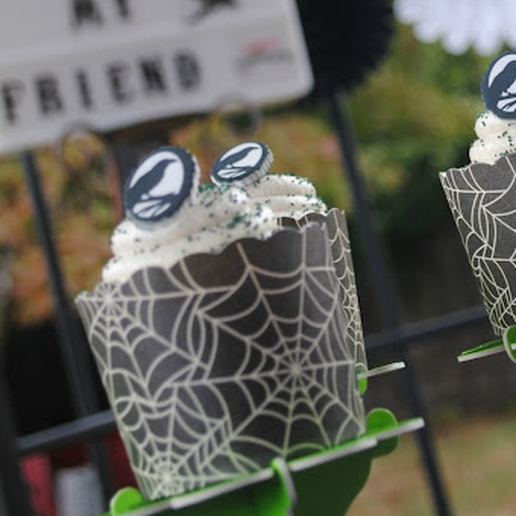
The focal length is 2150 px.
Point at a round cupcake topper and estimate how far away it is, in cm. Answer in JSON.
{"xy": [160, 184], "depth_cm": 58.7}
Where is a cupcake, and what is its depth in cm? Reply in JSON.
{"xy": [220, 327], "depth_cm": 57.1}
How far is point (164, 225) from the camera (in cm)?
58.8
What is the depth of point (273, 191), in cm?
63.6
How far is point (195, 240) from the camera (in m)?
0.584
